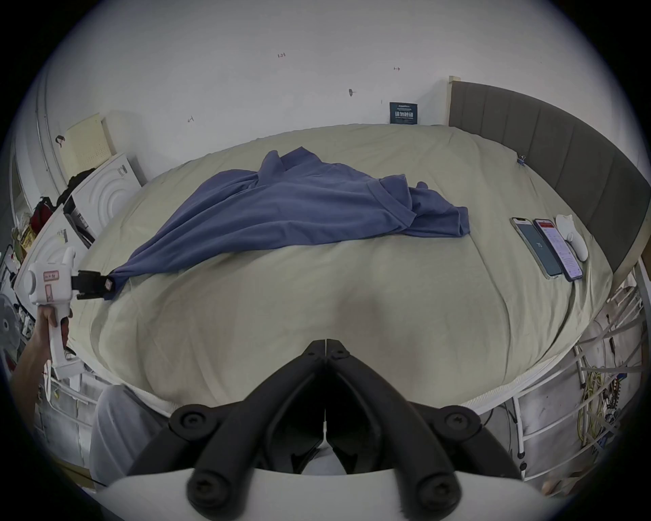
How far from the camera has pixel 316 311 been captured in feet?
0.649

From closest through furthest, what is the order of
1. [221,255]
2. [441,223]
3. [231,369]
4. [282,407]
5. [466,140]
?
[282,407] < [231,369] < [441,223] < [221,255] < [466,140]

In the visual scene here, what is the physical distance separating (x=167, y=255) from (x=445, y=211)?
0.461m

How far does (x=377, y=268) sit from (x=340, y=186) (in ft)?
0.539

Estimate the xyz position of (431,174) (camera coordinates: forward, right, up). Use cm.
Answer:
(36.0, 23.7, 19.1)

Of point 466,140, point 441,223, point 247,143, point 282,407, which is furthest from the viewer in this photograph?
point 247,143

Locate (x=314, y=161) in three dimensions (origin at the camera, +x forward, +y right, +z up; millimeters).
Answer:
(418, -27, 236)

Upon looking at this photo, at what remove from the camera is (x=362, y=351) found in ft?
0.548

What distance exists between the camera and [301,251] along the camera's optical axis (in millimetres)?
253

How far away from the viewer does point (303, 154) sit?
0.432 metres

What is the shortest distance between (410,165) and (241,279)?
0.430 metres

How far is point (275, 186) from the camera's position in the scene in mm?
343

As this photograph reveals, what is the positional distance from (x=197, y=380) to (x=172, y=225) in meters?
0.321

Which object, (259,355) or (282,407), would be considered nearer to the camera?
(282,407)

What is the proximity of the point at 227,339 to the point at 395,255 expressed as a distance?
22.3cm

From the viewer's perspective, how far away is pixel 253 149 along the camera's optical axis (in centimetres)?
67.8

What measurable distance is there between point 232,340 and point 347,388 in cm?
16.6

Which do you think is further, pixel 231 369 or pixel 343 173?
pixel 343 173

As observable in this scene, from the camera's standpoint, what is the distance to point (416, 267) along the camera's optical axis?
8.57 inches

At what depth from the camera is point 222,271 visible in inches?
9.74

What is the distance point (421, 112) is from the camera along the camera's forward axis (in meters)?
0.826

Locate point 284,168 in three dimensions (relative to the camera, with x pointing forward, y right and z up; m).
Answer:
(0.414, -0.096, 0.217)

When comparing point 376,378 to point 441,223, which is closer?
point 376,378
